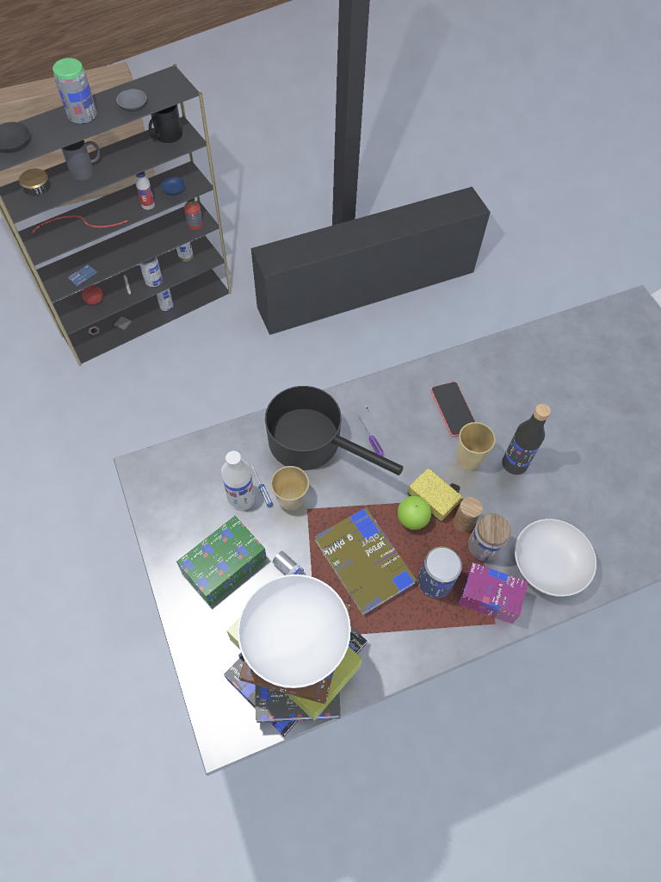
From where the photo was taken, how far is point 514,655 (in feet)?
7.251

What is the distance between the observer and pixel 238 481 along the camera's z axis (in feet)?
4.792

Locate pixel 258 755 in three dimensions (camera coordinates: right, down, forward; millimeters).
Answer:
(-206, 900, 2056)

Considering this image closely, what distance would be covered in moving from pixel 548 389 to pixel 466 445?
11.02 inches

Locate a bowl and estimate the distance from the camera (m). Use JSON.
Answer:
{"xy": [555, 557], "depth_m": 1.539}

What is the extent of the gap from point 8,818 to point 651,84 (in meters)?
4.116

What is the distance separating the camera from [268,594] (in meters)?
1.273

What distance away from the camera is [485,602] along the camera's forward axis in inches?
56.18

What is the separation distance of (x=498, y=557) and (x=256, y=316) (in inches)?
64.20

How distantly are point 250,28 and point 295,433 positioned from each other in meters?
3.022

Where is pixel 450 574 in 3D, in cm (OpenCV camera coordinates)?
(23.4, 26.0, 140.3)

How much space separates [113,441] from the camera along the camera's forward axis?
2548 mm

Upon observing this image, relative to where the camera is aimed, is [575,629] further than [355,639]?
Yes

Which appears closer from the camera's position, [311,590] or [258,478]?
[311,590]

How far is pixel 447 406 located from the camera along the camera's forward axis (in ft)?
5.630

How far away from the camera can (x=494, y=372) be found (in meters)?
1.777

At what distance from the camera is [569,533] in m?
1.544
